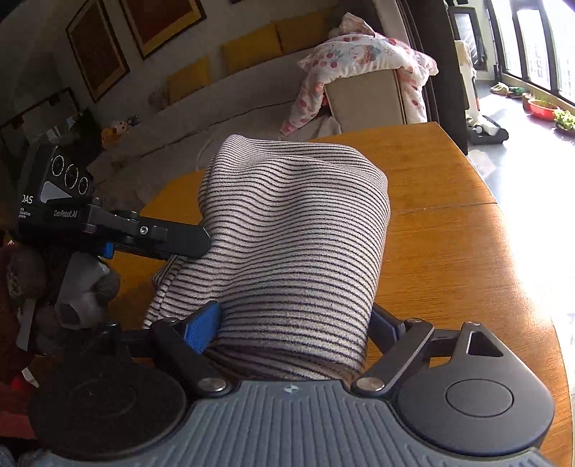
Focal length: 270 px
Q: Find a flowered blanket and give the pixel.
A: 363,54
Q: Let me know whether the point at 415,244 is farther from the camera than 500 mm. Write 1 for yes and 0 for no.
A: 0
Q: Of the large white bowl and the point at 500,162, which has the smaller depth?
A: large white bowl not visible
